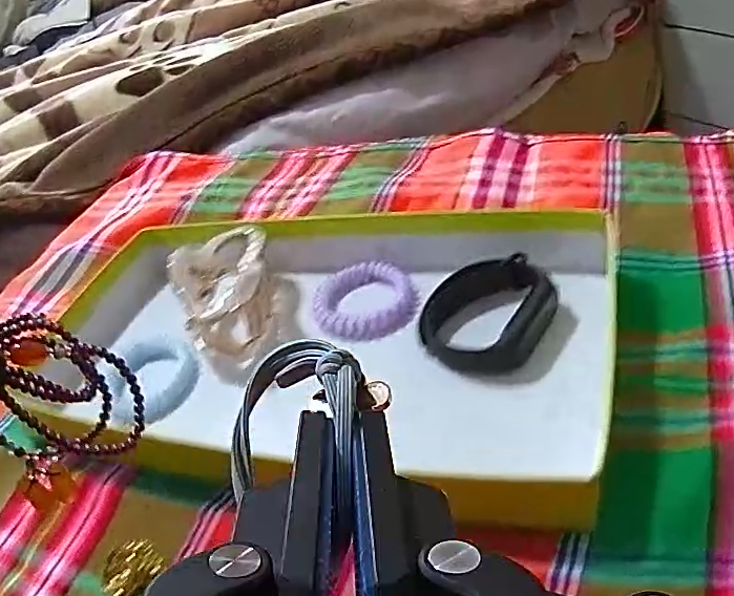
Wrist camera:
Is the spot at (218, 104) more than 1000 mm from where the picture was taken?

no

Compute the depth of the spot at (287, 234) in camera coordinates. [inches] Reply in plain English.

Along the camera's viewing axis, the spot at (287, 234) is 14.0 in out.

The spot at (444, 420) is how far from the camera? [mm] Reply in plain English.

In this image, the depth of the spot at (444, 420) is roughly 258 mm.

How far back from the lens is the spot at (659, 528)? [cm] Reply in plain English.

The spot at (659, 528) lies at roughly 19.6 cm from the camera.

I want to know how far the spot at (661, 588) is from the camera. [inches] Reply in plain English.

In this image, the depth of the spot at (661, 588) is roughly 7.1 in.

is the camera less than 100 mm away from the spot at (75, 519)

no

